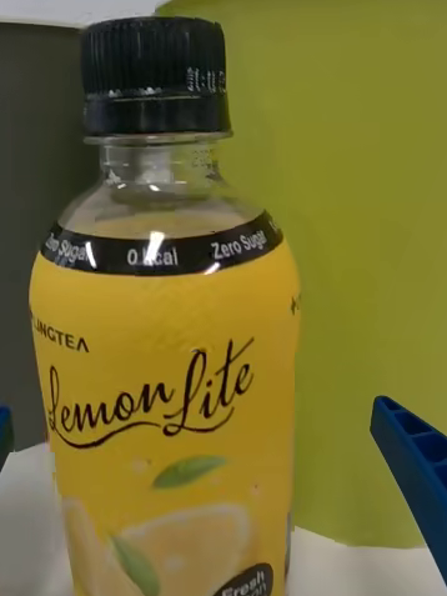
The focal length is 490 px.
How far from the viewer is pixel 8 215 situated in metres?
0.227

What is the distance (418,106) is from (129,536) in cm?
13.7

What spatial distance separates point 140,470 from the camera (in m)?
0.107

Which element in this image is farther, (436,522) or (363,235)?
(363,235)

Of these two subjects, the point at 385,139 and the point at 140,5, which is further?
the point at 140,5

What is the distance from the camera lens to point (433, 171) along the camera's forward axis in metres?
0.150

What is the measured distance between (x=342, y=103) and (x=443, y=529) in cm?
11.3

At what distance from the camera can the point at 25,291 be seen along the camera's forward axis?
0.818 ft

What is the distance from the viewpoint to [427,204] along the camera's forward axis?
0.508 feet

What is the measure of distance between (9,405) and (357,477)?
18.8 centimetres

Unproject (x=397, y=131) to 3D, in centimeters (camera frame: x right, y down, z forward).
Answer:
(5.1, -4.9, 14.5)

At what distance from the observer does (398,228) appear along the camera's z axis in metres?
0.160

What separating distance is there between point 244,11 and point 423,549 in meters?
0.233

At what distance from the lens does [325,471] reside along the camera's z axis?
0.219m

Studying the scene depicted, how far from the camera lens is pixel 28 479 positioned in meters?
0.268

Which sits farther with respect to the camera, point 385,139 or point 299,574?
point 299,574

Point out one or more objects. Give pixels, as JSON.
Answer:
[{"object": "black screw cap", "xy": [155, 71]}]

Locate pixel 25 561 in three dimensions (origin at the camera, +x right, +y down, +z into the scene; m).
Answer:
(-0.090, 0.119, 0.220)
